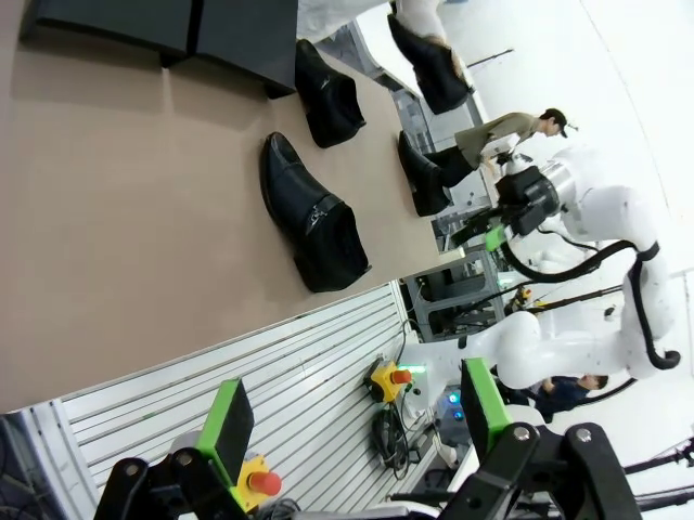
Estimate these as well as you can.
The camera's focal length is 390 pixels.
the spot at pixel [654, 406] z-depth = 288.9 centimetres
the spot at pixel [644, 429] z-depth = 286.2 centimetres
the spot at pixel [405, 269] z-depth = 96.5 centimetres
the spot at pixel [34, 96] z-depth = 29.5 centimetres
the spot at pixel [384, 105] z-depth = 113.4 centimetres
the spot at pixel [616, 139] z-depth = 318.3 centimetres
